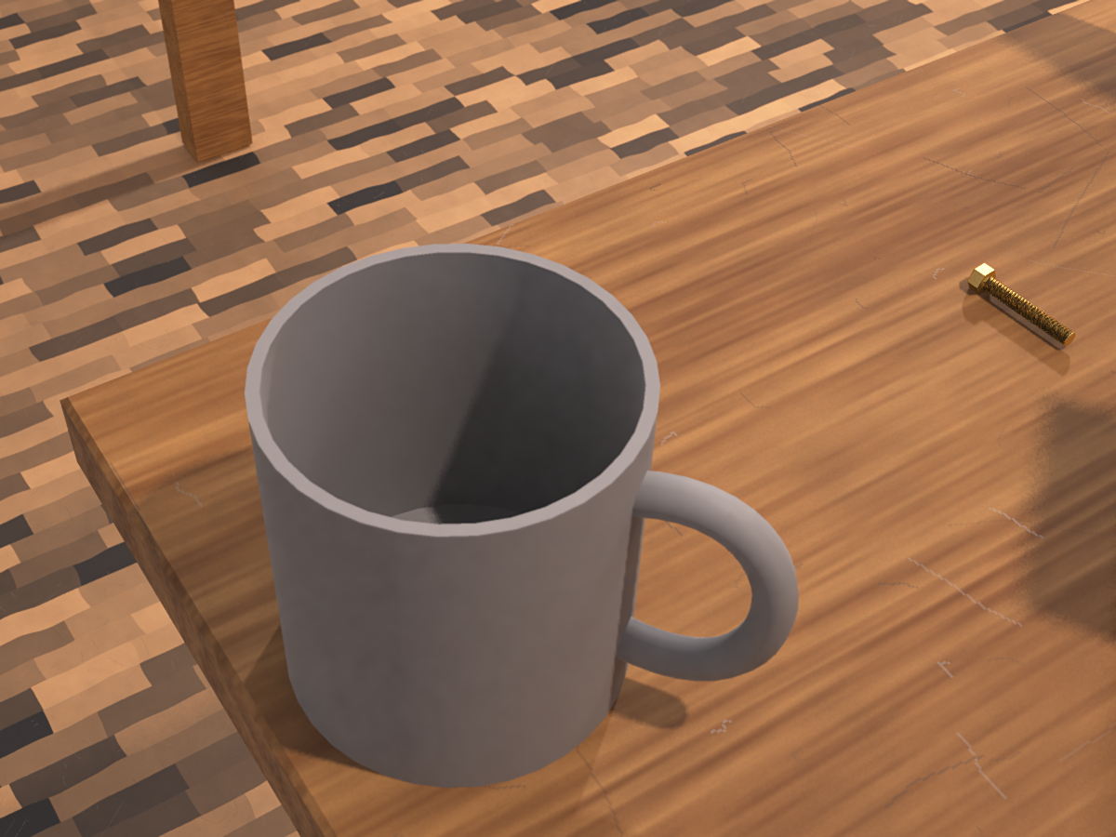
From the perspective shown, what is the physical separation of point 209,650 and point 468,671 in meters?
0.09

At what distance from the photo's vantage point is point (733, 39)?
2.02m

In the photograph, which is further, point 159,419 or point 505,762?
point 159,419

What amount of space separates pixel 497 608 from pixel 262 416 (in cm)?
6.1

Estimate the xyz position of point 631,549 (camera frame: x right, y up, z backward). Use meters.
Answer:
(0.016, -0.028, -0.332)

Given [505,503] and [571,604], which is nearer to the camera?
[571,604]

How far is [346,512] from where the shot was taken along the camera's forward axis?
0.964 ft

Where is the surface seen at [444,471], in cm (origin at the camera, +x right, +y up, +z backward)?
(-2.9, -1.4, -40.0)

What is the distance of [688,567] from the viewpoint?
1.322 ft

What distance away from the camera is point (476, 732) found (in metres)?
0.34

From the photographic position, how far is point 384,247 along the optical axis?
170.7 centimetres

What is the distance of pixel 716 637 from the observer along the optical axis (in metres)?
0.35

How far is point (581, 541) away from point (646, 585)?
0.314ft

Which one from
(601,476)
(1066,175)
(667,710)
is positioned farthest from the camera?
(1066,175)

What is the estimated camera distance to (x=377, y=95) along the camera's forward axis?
1905mm

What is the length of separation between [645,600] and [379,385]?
8.8 cm

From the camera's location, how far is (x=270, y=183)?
1.78 m
